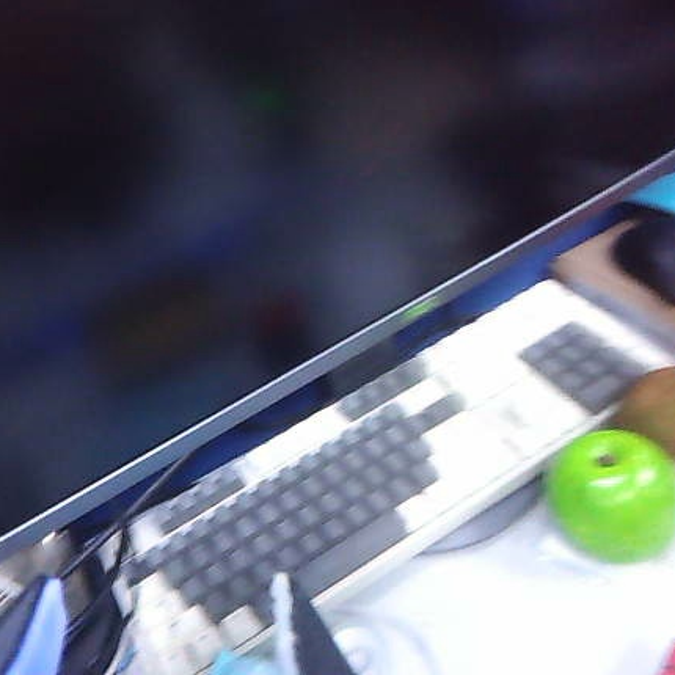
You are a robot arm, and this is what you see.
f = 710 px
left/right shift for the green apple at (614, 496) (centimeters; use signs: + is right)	23.6
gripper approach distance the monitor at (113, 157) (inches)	9.8
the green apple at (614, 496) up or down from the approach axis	down
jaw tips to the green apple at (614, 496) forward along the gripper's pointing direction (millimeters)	258
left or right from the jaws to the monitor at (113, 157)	left
